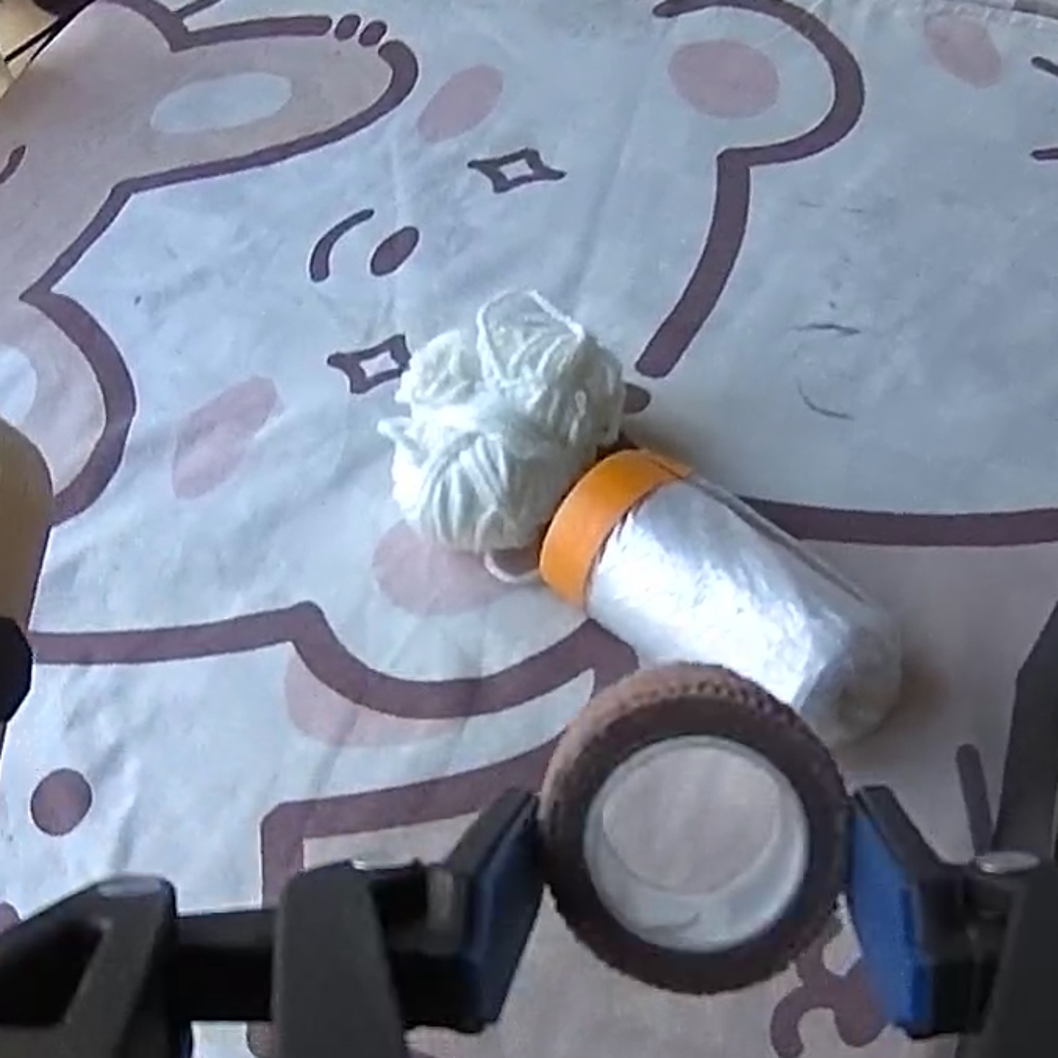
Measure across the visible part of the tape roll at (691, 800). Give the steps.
Physical size ≈ 3.8 cm
Opposite edges: (694, 664), (694, 993)
Apparent size = 993 - 664 = 329 px
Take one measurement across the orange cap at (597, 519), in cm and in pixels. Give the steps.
Physical size ≈ 4.3 cm
Opposite edges: (547, 584), (651, 451)
Apparent size = sqrt((651 - 547)^2 + (584 - 451)^2) = 169 px
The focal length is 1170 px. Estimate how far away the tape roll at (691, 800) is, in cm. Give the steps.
Depth = focal length * physical size / apparent size = 1170 * 3.8 / 329 = 13.5 cm
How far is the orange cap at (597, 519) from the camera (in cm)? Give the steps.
Depth = focal length * physical size / apparent size = 1170 * 4.3 / 169 = 29.8 cm
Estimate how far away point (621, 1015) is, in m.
0.26
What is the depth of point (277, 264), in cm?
39.3
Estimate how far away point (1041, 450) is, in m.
0.34
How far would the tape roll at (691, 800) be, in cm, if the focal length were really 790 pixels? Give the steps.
Depth = focal length * physical size / apparent size = 790 * 3.8 / 329 = 9.1 cm
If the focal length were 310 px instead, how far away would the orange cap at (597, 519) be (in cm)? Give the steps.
Depth = focal length * physical size / apparent size = 310 * 4.3 / 169 = 7.9 cm
